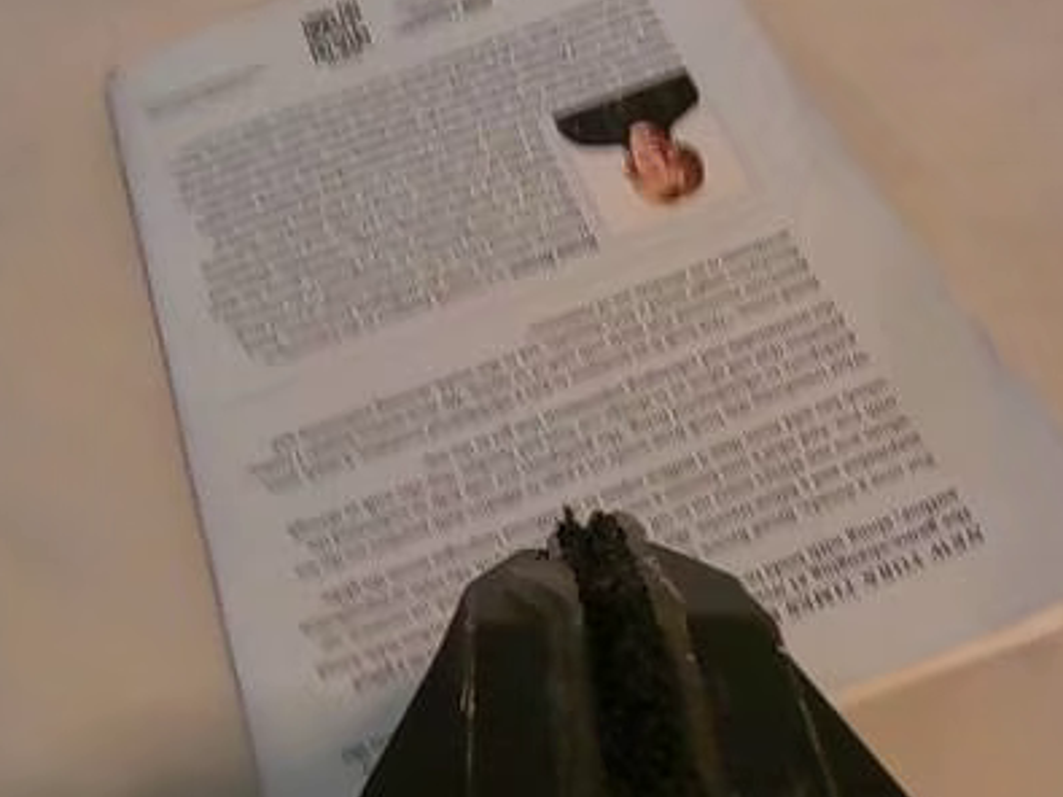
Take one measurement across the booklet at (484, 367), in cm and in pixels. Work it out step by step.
True size: about 14.7 cm
Opposite edges: (192, 472), (897, 220)
Apparent size = sqrt((897 - 192)^2 + (472 - 220)^2) = 749 px
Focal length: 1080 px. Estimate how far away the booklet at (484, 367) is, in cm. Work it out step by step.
Depth = focal length * true size / apparent size = 1080 * 14.7 / 749 = 21.2 cm
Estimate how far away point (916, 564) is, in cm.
18.1
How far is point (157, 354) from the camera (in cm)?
22.2
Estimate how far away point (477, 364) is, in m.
0.21
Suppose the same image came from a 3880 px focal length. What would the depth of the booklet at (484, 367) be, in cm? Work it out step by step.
Depth = focal length * true size / apparent size = 3880 * 14.7 / 749 = 76.1 cm
